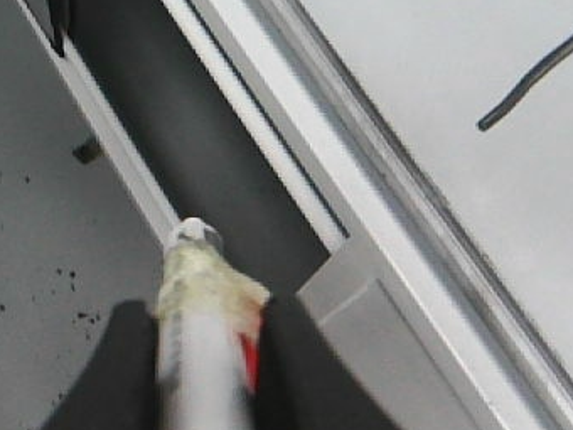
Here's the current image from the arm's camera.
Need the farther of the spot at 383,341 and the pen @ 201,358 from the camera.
the spot at 383,341
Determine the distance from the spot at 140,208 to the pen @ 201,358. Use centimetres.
58.5 centimetres
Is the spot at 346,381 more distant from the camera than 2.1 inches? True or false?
true
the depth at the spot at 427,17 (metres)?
0.235 metres
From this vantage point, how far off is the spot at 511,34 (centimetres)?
21.0 centimetres
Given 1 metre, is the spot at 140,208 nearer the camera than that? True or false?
true
